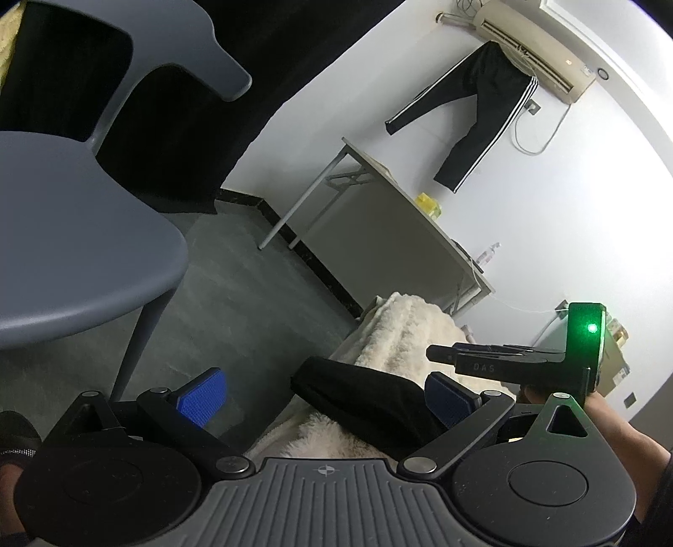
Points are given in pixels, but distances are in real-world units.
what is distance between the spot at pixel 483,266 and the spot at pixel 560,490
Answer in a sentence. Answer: The estimated distance from the spot at pixel 560,490 to the spot at pixel 483,266 is 169 cm.
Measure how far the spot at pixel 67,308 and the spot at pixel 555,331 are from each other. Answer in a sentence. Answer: The distance from the spot at pixel 67,308 to the spot at pixel 555,331 is 196 cm.
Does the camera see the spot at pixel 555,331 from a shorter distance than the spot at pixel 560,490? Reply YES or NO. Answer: NO.
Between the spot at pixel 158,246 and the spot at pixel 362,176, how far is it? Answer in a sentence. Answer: The spot at pixel 362,176 and the spot at pixel 158,246 sit about 156 cm from each other.
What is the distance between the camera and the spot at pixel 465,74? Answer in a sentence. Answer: The distance from the camera to the spot at pixel 465,74 comes out to 131 cm.
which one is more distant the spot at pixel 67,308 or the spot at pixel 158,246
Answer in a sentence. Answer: Ranking the spot at pixel 67,308 and the spot at pixel 158,246 by depth, the farther comes out as the spot at pixel 158,246.
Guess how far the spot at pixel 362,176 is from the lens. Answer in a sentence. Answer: The spot at pixel 362,176 has a depth from the camera of 169 cm.
